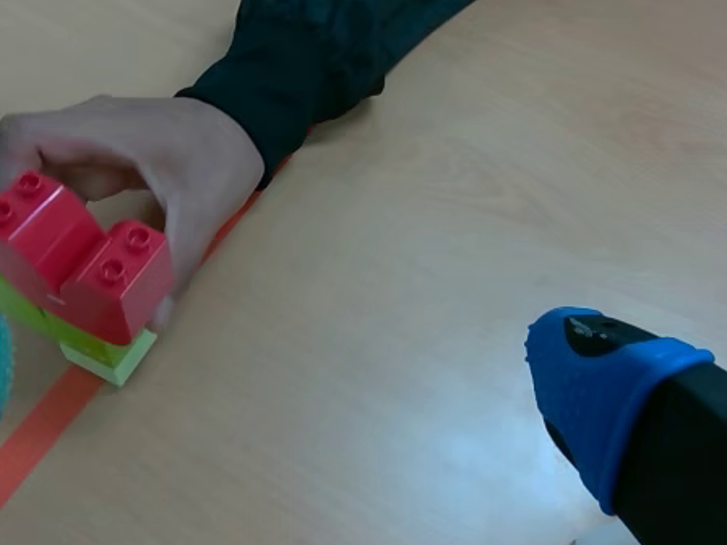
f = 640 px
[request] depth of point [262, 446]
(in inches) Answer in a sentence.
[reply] Point [262, 446] appears at a camera distance of 11.7in.
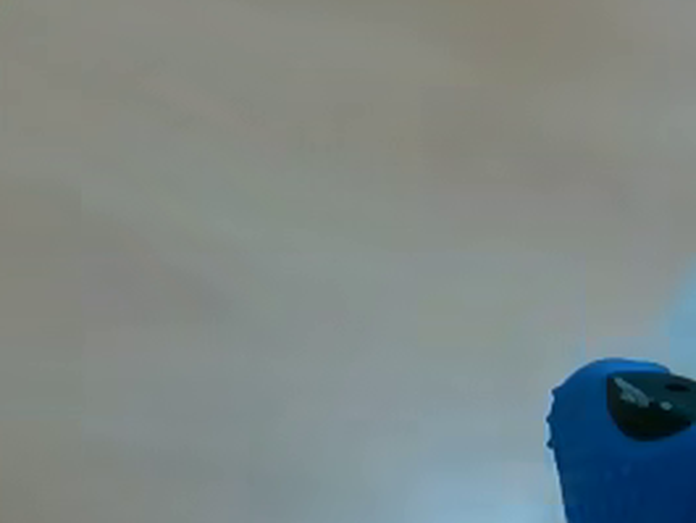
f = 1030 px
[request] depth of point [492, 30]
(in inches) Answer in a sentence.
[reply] Point [492, 30] appears at a camera distance of 18.9in.
